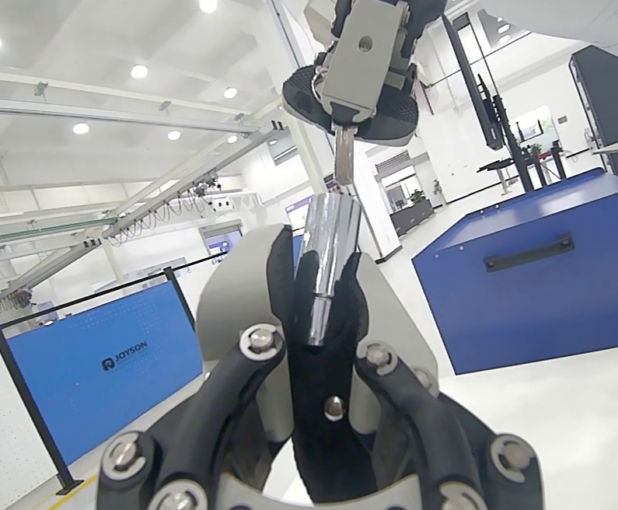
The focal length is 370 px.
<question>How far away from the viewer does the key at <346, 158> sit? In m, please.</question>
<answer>0.14 m</answer>
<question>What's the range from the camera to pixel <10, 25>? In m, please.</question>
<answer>3.15 m</answer>
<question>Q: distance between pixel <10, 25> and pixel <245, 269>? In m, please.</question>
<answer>4.47 m</answer>
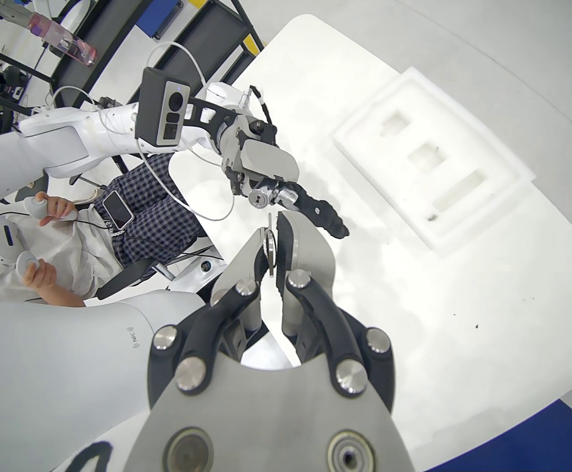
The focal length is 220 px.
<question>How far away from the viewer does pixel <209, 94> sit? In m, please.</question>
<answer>0.34 m</answer>
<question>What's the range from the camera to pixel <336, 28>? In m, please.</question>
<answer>1.26 m</answer>
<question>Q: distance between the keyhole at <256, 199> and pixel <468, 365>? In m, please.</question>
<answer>0.51 m</answer>
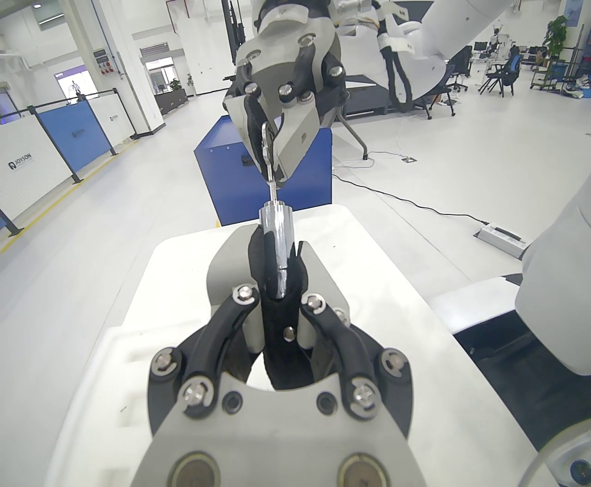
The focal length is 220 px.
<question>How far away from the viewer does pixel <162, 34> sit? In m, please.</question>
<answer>5.12 m</answer>
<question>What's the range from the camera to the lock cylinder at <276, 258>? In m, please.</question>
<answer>0.12 m</answer>
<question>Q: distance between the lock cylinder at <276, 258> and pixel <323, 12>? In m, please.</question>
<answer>0.19 m</answer>
